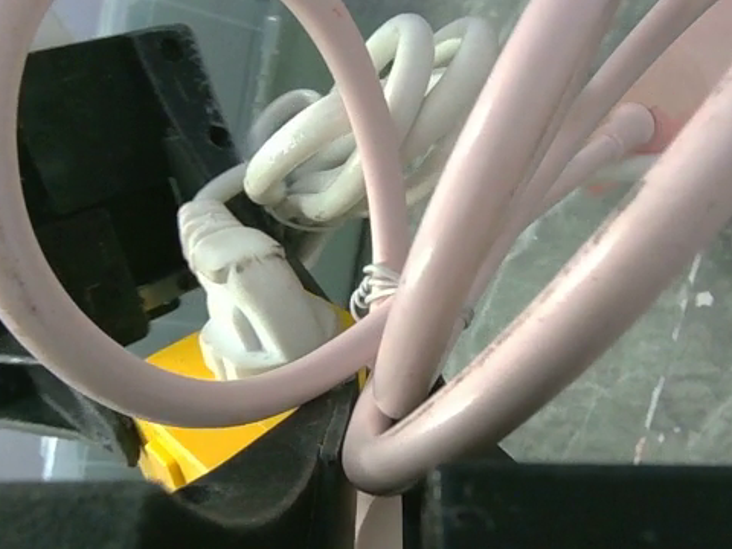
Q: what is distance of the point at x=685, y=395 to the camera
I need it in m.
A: 0.258
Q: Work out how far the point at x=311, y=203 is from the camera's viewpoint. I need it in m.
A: 0.178
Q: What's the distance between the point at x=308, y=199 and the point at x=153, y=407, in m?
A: 0.086
